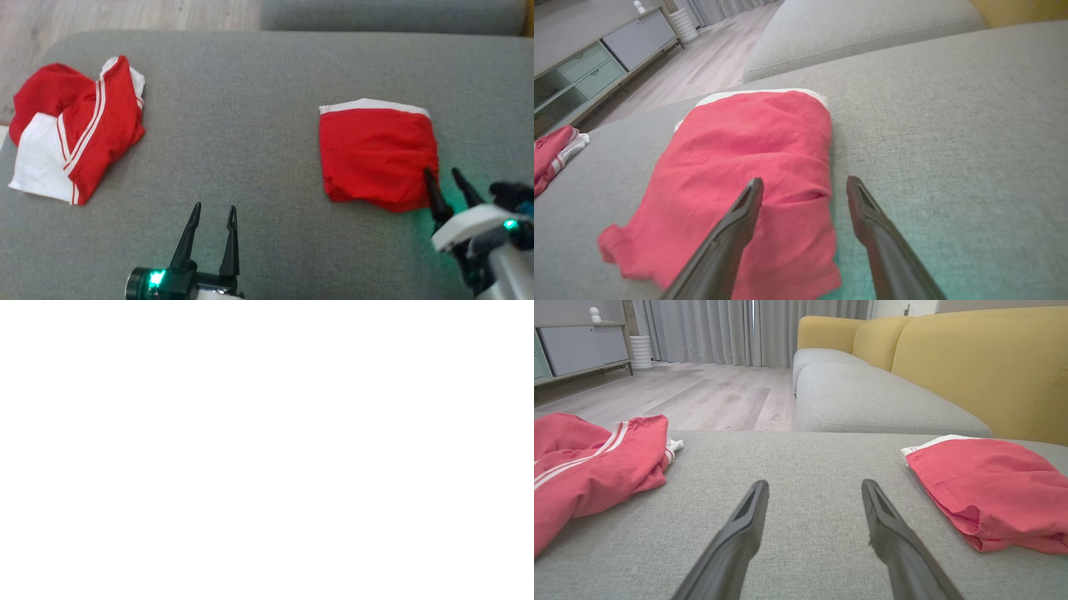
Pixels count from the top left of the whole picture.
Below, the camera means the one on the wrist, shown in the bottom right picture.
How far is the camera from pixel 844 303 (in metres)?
3.33

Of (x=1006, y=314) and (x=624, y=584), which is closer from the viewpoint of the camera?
(x=624, y=584)

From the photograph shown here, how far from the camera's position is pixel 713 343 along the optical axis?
3.51m

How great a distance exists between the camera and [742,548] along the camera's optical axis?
74mm

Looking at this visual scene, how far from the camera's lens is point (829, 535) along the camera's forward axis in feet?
0.69

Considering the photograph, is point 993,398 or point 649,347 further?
point 649,347

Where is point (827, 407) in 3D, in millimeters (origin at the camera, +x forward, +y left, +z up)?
(704, -79, 125)

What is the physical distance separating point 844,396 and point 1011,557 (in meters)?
0.63

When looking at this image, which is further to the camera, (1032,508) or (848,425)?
(848,425)

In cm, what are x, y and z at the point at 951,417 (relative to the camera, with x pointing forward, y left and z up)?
(66.6, -43.4, 9.4)

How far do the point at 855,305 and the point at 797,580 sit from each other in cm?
386.8

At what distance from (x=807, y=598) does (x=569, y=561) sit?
0.19m

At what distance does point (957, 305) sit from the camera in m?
1.41

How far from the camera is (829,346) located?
2.69 m

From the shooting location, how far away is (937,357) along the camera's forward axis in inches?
41.81

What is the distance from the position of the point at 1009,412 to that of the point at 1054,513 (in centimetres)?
62.0

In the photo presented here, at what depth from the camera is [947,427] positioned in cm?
63.6

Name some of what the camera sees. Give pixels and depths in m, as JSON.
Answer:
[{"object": "low sideboard", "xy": [560, 345], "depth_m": 1.751}]
